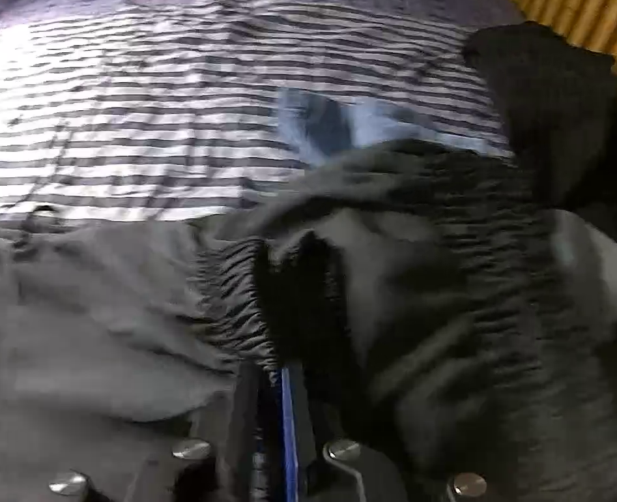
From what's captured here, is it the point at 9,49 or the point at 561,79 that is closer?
the point at 561,79

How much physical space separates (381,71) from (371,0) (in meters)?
0.222

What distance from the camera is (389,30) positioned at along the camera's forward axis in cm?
47.9

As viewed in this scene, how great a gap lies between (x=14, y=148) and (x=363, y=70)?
1.254 ft

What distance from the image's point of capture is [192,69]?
0.386 metres

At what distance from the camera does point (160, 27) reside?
439 mm

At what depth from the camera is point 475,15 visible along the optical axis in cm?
56.7

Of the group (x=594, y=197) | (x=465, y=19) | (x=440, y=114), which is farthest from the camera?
(x=465, y=19)

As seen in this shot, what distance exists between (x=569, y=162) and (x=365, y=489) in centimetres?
34.0

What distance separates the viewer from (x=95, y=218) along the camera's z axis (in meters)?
0.280

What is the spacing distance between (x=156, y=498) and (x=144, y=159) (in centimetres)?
30.4

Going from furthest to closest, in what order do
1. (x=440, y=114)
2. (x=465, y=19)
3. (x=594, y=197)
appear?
1. (x=465, y=19)
2. (x=440, y=114)
3. (x=594, y=197)

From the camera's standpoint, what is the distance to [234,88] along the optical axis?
14.59 inches

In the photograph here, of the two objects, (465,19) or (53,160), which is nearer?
(53,160)

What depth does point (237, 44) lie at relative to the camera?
419 millimetres

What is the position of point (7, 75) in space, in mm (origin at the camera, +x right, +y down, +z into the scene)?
(-391, -241, 384)

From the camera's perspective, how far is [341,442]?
8.0 centimetres

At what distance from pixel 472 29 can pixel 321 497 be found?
25.97 inches

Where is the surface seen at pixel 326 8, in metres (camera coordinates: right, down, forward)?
(0.034, -0.343, 0.496)

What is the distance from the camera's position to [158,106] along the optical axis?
0.350 meters

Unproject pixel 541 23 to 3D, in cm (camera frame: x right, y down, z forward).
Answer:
(45.2, -42.7, 57.4)

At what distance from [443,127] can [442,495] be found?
0.370 meters
